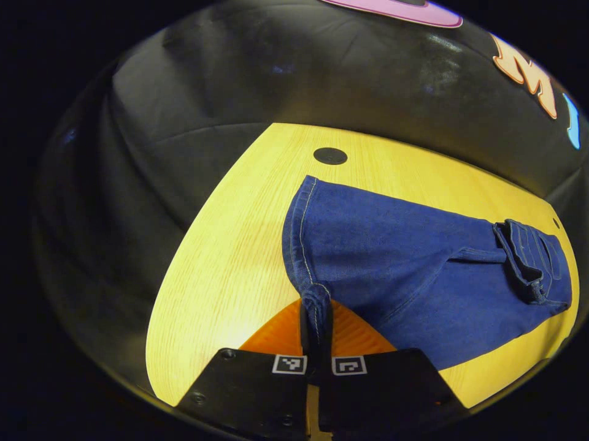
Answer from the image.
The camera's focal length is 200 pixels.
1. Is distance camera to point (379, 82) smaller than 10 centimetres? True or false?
False.
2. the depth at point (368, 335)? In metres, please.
It's roughly 0.085 metres from the lens.
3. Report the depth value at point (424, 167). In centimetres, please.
Depth: 28.8 centimetres.
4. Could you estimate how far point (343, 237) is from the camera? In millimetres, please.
It's about 187 millimetres away.
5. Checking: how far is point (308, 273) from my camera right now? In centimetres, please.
About 16.0 centimetres from the camera.
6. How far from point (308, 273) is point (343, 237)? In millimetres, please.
Roughly 56 millimetres in a straight line.
